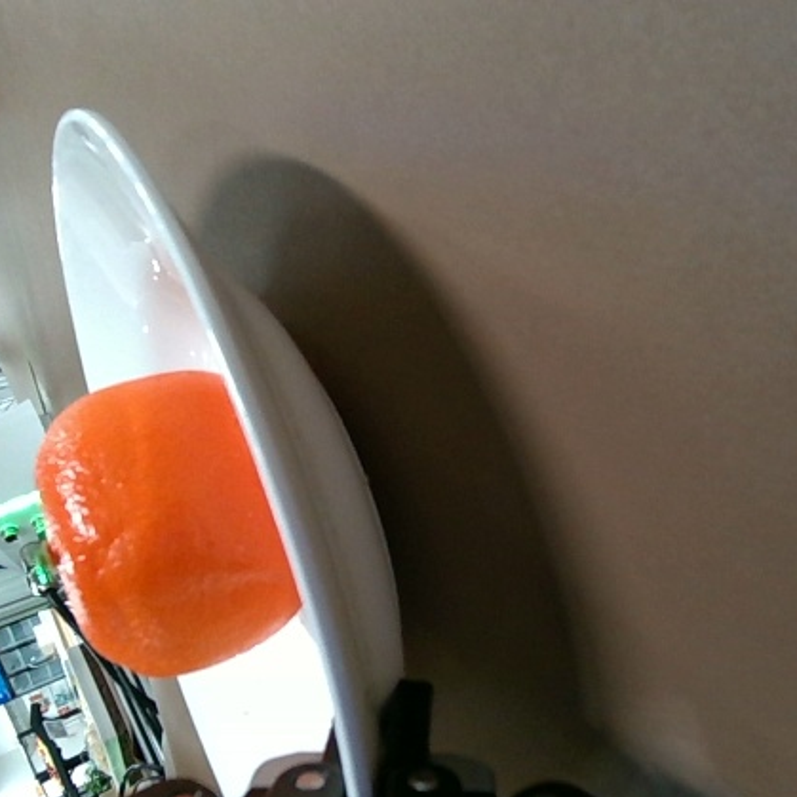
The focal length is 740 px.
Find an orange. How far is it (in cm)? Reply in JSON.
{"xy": [164, 541], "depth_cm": 15.0}
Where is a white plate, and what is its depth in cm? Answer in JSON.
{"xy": [149, 314], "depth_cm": 21.4}
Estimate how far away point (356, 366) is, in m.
0.159
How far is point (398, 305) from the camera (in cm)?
13.8
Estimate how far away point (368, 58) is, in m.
0.123
